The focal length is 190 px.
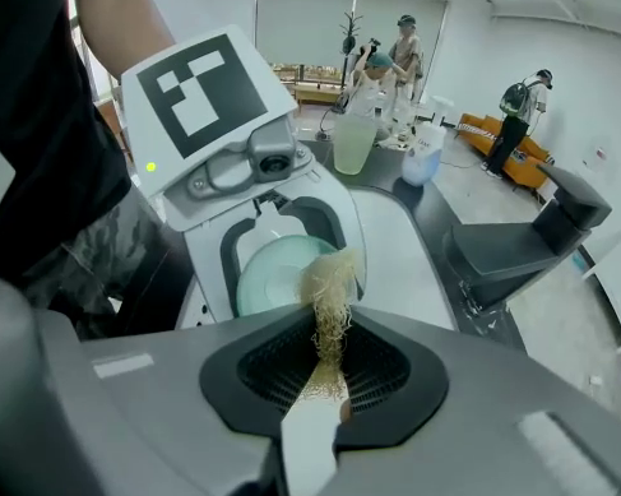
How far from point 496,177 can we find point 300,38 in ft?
13.586

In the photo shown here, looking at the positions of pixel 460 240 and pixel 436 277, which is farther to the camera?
pixel 436 277

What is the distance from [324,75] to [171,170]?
4.232m

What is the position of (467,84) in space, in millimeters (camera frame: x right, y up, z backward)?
(3203, 3227, -2268)

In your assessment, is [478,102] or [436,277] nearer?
[436,277]

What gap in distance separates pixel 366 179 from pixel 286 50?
4.097m

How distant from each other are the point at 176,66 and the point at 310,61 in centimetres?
420.5

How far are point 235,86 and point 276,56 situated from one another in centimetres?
429.4

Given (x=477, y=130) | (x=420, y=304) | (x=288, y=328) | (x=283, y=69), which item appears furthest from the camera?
(x=283, y=69)

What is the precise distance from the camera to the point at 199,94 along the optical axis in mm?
70

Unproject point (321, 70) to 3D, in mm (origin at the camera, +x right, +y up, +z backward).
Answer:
(136, 3330, -2709)

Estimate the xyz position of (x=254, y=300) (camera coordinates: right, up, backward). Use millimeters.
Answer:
(-37, -35, -129)

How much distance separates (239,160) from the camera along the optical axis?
103 millimetres

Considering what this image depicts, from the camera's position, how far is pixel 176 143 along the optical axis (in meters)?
0.076

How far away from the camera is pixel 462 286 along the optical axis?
0.683 ft

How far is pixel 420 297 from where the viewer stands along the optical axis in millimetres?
218

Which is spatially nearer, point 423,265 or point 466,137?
point 423,265

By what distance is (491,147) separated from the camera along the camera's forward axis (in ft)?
6.312

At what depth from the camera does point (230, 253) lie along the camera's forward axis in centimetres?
13.4

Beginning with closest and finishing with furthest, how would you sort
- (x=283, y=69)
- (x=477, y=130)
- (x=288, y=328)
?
(x=288, y=328) → (x=477, y=130) → (x=283, y=69)

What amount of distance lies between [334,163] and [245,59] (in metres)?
0.300

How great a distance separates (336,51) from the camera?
239.0cm

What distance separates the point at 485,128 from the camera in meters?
2.187
